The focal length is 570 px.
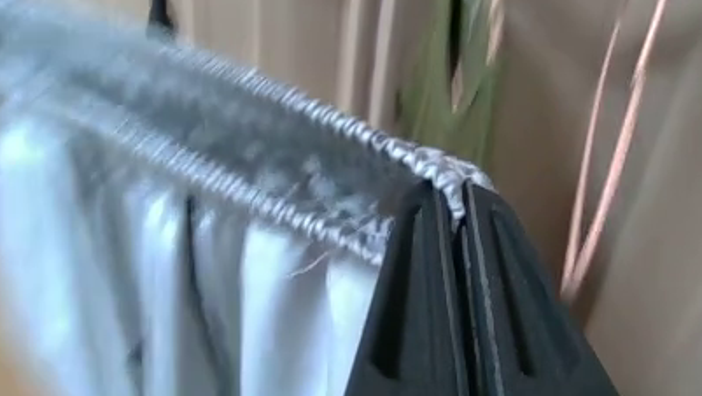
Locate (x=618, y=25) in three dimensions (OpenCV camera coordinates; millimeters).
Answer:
(258, -166, 529)

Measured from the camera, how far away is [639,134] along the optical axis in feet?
1.833

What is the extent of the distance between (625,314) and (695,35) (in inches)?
13.21

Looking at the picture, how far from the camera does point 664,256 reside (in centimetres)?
59.7

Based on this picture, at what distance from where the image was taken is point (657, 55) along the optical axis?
1.708 ft

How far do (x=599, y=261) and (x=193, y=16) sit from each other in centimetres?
65.5

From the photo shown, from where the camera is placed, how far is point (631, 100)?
554 millimetres

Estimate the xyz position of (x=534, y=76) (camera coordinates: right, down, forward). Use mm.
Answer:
(201, -132, 606)

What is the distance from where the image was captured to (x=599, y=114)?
580 millimetres

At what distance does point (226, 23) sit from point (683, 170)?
24.00 inches

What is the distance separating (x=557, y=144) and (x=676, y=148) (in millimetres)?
125

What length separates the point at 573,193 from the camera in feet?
2.114

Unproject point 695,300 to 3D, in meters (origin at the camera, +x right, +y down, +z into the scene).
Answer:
(0.389, 0.115, 0.597)

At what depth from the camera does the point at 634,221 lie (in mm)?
602

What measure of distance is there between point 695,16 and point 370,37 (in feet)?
1.167

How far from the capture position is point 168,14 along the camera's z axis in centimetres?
85.4

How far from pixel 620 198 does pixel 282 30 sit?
0.461m

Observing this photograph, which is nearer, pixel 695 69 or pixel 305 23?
pixel 695 69

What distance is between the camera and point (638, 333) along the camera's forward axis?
0.662m
